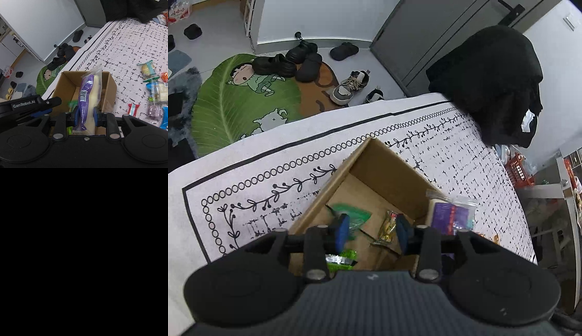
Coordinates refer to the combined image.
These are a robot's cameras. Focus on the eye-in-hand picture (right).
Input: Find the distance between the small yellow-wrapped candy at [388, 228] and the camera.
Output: ~28.5 centimeters
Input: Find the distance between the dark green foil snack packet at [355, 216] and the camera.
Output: ~26.2 centimeters
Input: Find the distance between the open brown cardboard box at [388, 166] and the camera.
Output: ~26.5 centimeters
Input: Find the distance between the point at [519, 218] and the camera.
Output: ~51.1 centimeters
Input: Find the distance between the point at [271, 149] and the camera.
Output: ~26.3 centimeters
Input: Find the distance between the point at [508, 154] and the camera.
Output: ~61.3 centimeters
